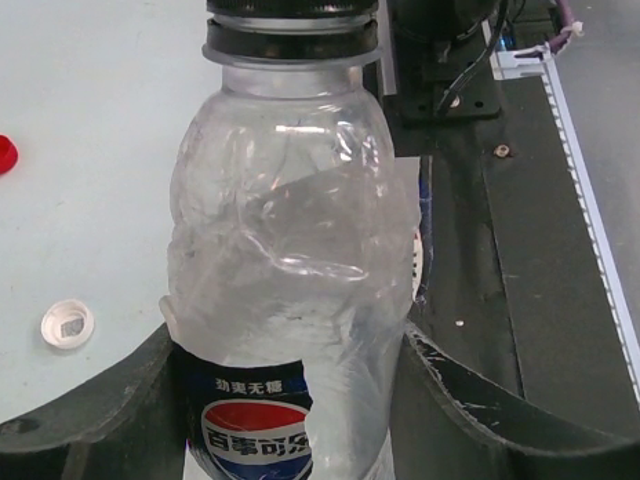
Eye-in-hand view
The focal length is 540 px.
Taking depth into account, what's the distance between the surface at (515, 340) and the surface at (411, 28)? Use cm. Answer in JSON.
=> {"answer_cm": 24.7}
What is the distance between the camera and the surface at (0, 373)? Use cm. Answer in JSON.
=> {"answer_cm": 32.4}
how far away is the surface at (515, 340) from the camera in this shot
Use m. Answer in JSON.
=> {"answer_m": 0.310}
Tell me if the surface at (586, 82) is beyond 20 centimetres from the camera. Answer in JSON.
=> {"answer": true}
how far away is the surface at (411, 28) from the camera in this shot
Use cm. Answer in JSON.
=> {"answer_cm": 41.8}
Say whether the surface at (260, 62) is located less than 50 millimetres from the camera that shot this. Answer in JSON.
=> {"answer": false}
